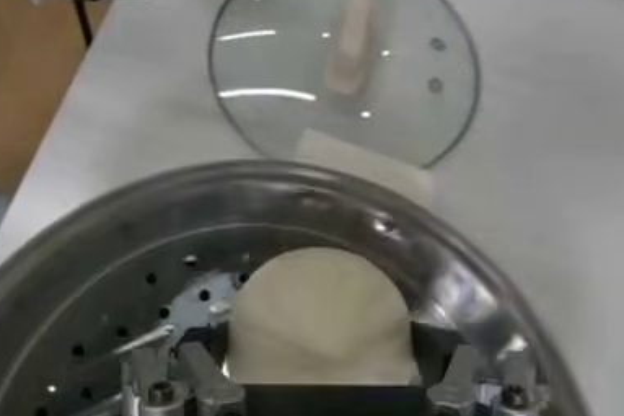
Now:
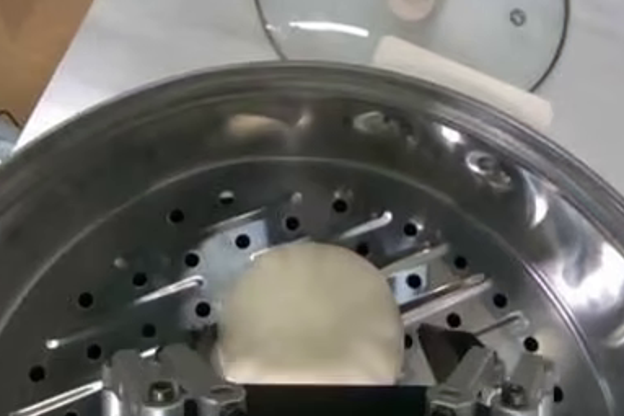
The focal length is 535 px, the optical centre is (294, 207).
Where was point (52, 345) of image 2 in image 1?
[52, 389]
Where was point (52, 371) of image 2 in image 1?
[53, 410]
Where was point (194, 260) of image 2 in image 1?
[166, 312]
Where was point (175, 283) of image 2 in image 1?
[150, 332]
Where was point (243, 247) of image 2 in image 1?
[205, 300]
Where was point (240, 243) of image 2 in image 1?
[202, 297]
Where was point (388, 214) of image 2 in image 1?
hidden
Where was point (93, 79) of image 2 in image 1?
[72, 156]
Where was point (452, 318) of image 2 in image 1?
hidden
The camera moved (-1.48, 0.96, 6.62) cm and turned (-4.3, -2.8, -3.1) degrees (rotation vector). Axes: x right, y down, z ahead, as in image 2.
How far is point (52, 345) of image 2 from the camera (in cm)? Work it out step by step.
Same point in image 1: (52, 389)
Lens distortion: small
With the camera's turn undone = (52, 389) rotated by (4.3, 2.8, 3.1) degrees = (80, 330)
Shift in x = 80 - 52 = 28 px
Pixels from centre = 80 - 294 = -214 px
Depth = (focal length * move right - pixels from centre * move ahead) / shift = (535 * (-1.48) - (-214) * 6.62) / 28 = (-791.8 - (-1416.68)) / 28 = 624.88 / 28 = 22.3 cm
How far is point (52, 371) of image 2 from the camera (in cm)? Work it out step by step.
Same point in image 1: (53, 410)
Lens distortion: small
With the camera's turn undone = (53, 410) rotated by (4.3, 2.8, 3.1) degrees = (80, 350)
Shift in x = 80 - 52 = 28 px
Pixels from centre = 80 - 294 = -214 px
Depth = (focal length * move right - pixels from centre * move ahead) / shift = (535 * (-1.48) - (-214) * 6.62) / 28 = (-791.8 - (-1416.68)) / 28 = 624.88 / 28 = 22.3 cm
